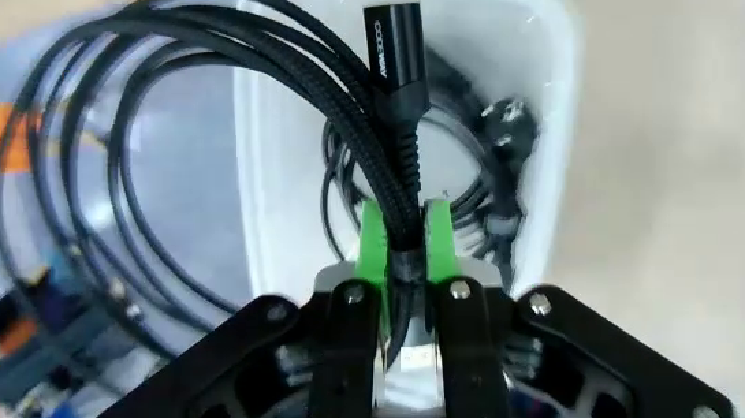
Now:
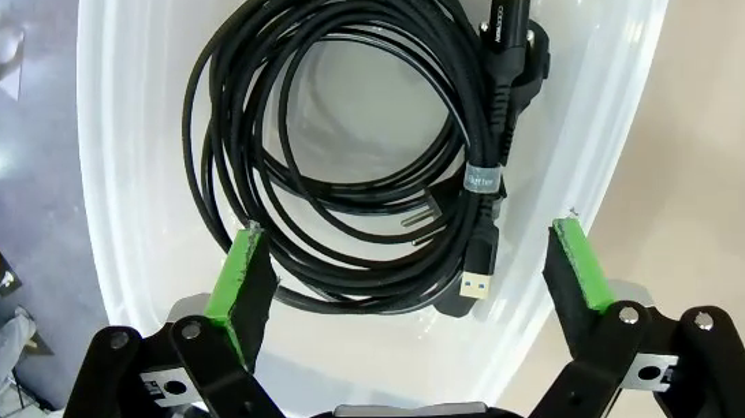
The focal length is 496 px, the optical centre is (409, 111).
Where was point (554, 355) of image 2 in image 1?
hidden
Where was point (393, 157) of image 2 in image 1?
[450, 192]
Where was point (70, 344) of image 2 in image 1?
hidden
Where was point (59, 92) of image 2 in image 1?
[179, 142]
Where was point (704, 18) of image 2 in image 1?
[667, 72]
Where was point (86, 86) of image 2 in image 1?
[242, 164]
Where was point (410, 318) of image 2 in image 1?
hidden
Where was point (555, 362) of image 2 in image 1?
hidden
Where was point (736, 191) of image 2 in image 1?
[717, 201]
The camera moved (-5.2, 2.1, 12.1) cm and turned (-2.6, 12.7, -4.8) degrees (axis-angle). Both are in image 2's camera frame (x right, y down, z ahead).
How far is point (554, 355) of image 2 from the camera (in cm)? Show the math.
Same point in image 1: hidden, so can't triangulate
Depth by eye: about 33.2 cm
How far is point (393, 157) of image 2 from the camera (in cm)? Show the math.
Same point in image 1: (450, 192)
Lens distortion: small
Corrected for the turn = (450, 192) rotated by (2.6, -12.7, 4.8) degrees = (334, 168)
Disparity in x = 334 - 393 = -59 px
Pixels from centre = 334 - 409 = -75 px
Depth = (focal length * move right - pixels from centre * move ahead) / disparity = (496 * (-5.2) - (-75) * 12.1) / (-59) = (-2579.2 - (-907.5)) / (-59) = -1671.7 / (-59) = 28.3 cm
